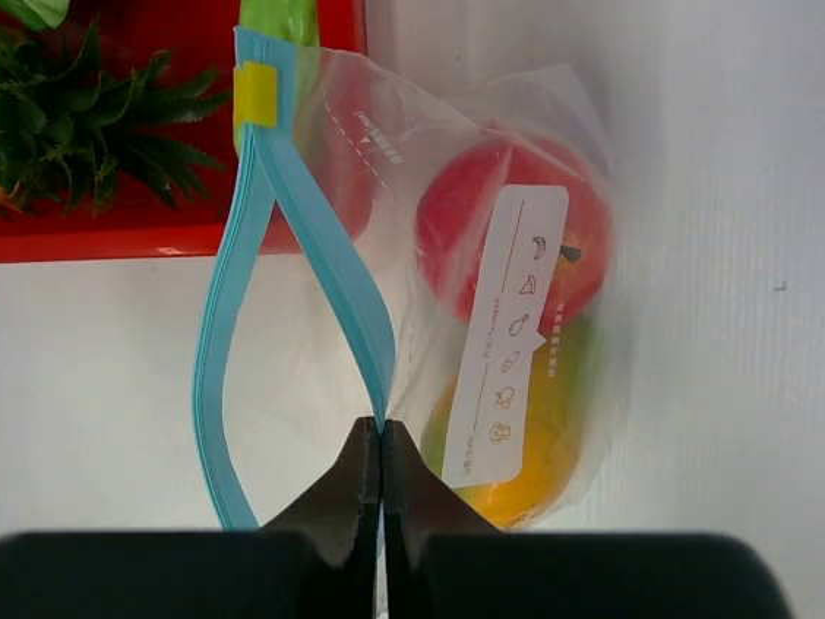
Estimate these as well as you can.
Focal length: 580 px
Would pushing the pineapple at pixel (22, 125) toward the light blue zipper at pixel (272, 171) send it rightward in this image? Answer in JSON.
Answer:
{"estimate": "yes"}
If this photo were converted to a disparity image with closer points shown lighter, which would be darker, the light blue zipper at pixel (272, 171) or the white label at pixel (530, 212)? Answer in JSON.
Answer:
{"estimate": "the white label"}
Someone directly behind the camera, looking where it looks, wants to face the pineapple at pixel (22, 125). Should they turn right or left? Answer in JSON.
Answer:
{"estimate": "left"}
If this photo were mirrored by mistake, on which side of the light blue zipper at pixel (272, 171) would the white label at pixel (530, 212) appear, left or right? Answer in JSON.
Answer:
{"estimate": "left"}
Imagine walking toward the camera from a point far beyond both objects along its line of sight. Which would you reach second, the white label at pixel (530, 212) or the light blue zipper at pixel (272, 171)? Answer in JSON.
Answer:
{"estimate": "the light blue zipper"}
